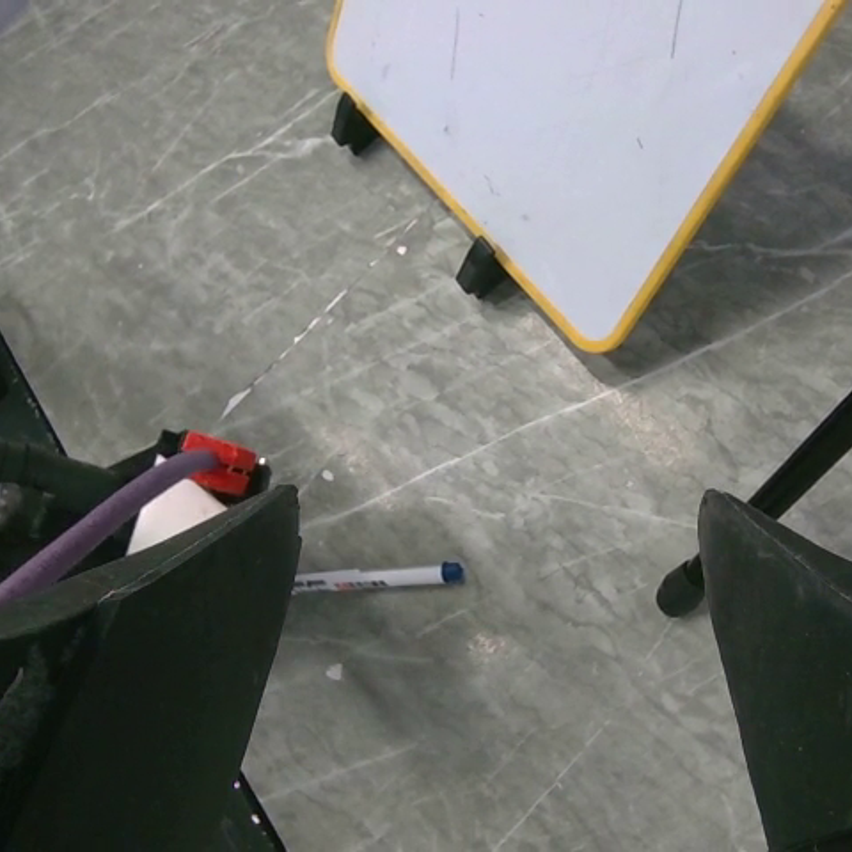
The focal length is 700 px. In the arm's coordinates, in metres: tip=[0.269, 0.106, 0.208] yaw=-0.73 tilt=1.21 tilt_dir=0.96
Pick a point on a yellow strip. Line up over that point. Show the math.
Yellow strip: pixel (659, 274)
Spot straight below the gripper: (639, 588)
Offset right in the picture ≈ 0.023 m
Offset up in the picture ≈ 0.128 m
Picture right, in the arm's axes = (cos(yaw), sin(yaw)) = (cos(-0.73), sin(-0.73)) = (0.745, -0.667)
Picture up, in the arm's axes = (-sin(yaw), cos(yaw)) = (0.667, 0.745)
Move = offset right × picture right + offset up × picture up = 0.023 × (0.745, -0.667) + 0.128 × (0.667, 0.745) = (0.103, 0.080) m
Goal = tip + move = (0.269, 0.106) + (0.103, 0.080) = (0.372, 0.186) m
Distance to move = √(0.103² + 0.080²) = 0.130 m
Lined up before the move (within 0.02 m)? 0.130 ≥ 0.02, so no
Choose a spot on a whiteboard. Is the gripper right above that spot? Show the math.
Whiteboard: pixel (581, 128)
Spot straight below the gripper: (639, 588)
Offset right in the picture ≈ -0.006 m
Offset up in the picture ≈ 0.200 m
Picture right, in the arm's axes = (cos(yaw), sin(yaw)) = (cos(-0.73), sin(-0.73)) = (0.745, -0.667)
Picture up, in the arm's axes = (-sin(yaw), cos(yaw)) = (0.667, 0.745)
Move = offset right × picture right + offset up × picture up = -0.006 × (0.745, -0.667) + 0.200 × (0.667, 0.745) = (0.129, 0.153) m
Goal = tip + move = (0.269, 0.106) + (0.129, 0.153) = (0.398, 0.259) m
Distance to move = √(0.129² + 0.153²) = 0.200 m
Lined up (within 0.02 m)? 0.200 ≥ 0.02, so no
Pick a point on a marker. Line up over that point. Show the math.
Marker: pixel (449, 572)
Spot straight below the gripper: (639, 588)
Offset right in the picture ≈ -0.095 m
Offset up in the picture ≈ 0.009 m
Picture right, in the arm's axes = (cos(yaw), sin(yaw)) = (cos(-0.73), sin(-0.73)) = (0.745, -0.667)
Picture up, in the arm's axes = (-sin(yaw), cos(yaw)) = (0.667, 0.745)
Move = offset right × picture right + offset up × picture up = -0.095 × (0.745, -0.667) + 0.009 × (0.667, 0.745) = (-0.065, 0.070) m
Goal = tip + move = (0.269, 0.106) + (-0.065, 0.070) = (0.204, 0.176) m
Distance to move = √((-0.065)² + 0.070²) = 0.096 m
Lined up before the move (within 0.02 m)? 0.096 ≥ 0.02, so no
